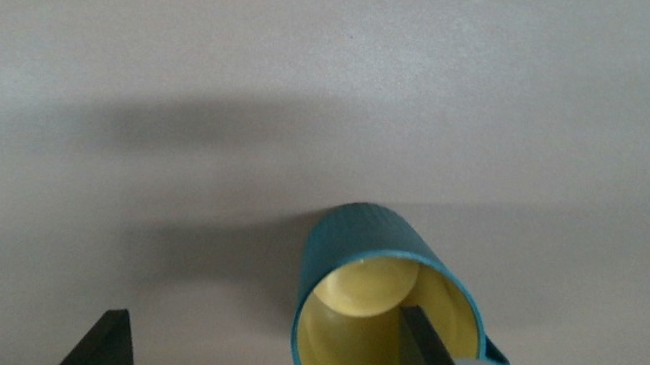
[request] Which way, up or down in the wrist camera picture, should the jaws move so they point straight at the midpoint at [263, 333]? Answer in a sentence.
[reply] Move the hand down.
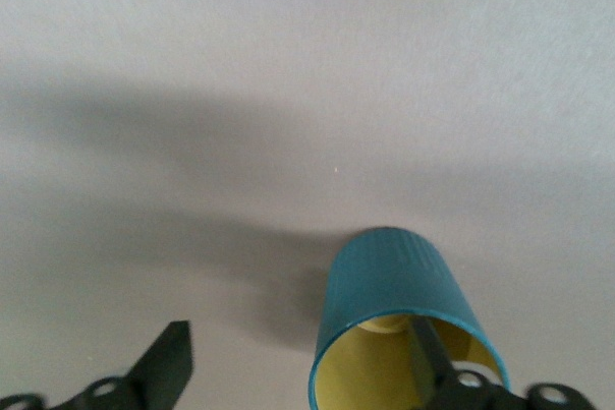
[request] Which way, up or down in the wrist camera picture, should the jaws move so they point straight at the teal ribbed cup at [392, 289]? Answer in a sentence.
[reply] Move the hand up.
